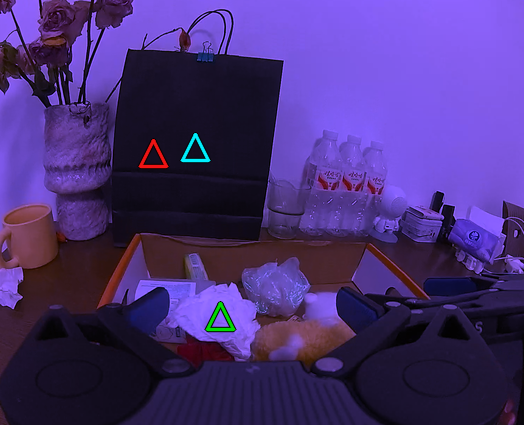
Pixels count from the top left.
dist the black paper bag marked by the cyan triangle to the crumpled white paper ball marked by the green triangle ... 0.279 meters
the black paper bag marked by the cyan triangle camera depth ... 0.388 meters
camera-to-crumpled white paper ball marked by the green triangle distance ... 0.185 meters
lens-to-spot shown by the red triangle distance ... 0.374 meters
